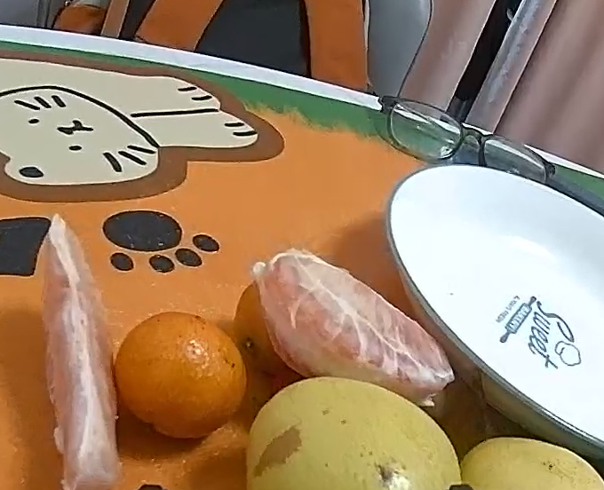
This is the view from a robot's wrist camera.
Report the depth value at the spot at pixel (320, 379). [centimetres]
19.4 cm
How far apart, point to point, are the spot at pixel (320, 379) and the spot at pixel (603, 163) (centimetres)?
194.0 cm
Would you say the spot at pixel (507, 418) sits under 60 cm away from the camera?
yep
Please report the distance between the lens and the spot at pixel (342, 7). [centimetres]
71.8 cm
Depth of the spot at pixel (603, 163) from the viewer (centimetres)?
187.6 cm
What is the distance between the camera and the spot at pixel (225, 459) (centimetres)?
21.6 cm
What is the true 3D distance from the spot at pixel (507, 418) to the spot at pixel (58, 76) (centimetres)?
34.1 cm
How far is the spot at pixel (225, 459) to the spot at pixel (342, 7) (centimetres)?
61.3 cm
